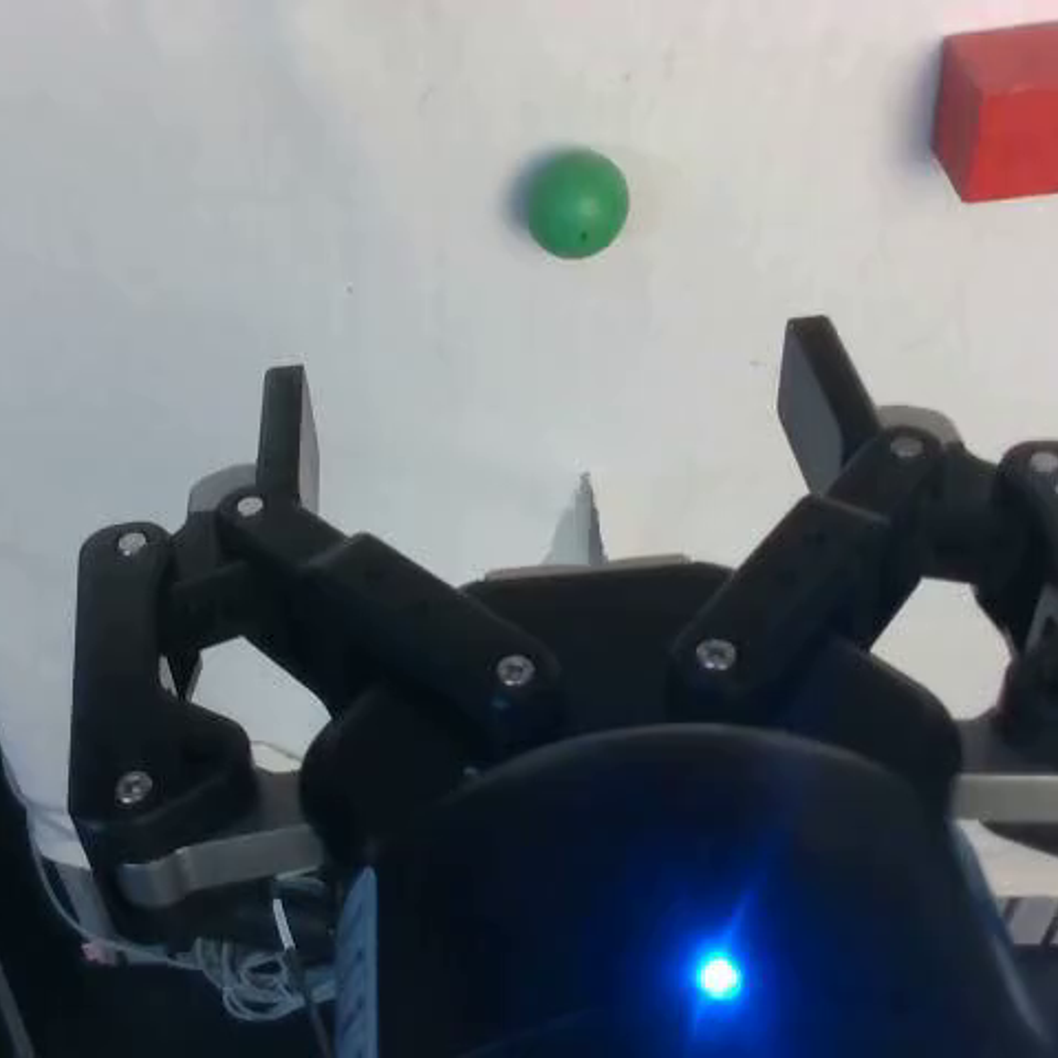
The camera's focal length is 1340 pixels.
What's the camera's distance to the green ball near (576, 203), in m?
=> The green ball near (576, 203) sits about 0.551 m away.
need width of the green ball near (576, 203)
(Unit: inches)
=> 1.6 in or so.
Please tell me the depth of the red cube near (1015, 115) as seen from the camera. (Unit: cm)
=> 50.9 cm or so.
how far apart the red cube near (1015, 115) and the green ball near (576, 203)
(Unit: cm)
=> Just about 16.6 cm.
